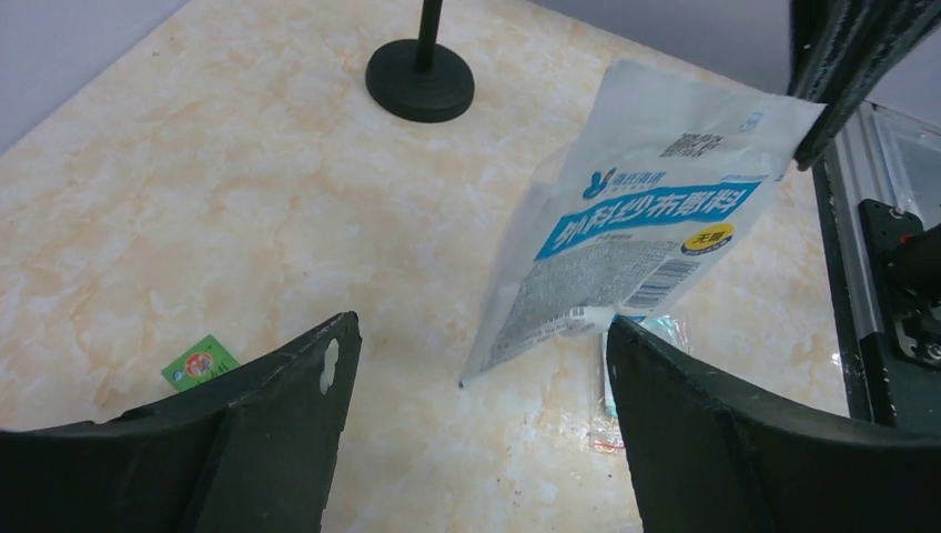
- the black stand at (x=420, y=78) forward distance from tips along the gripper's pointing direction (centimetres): 36.8
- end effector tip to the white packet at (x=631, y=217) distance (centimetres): 5.6
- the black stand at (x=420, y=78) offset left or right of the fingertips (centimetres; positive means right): -5.9
